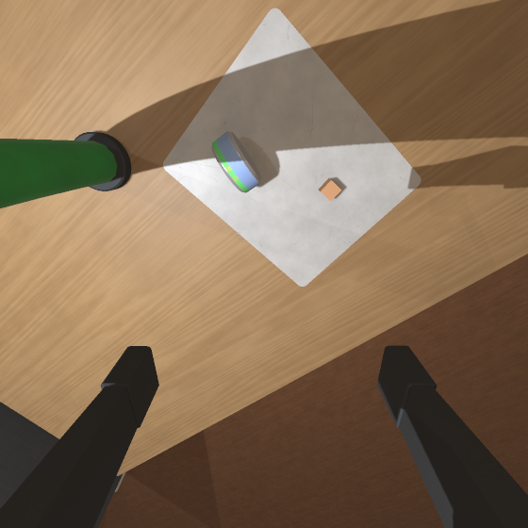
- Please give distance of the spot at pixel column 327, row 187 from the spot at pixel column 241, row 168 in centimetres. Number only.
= 15
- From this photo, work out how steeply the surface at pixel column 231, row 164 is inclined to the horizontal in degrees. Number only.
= 2
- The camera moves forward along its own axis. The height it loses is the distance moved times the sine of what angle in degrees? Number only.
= 66
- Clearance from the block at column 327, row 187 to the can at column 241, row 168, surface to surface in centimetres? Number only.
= 10
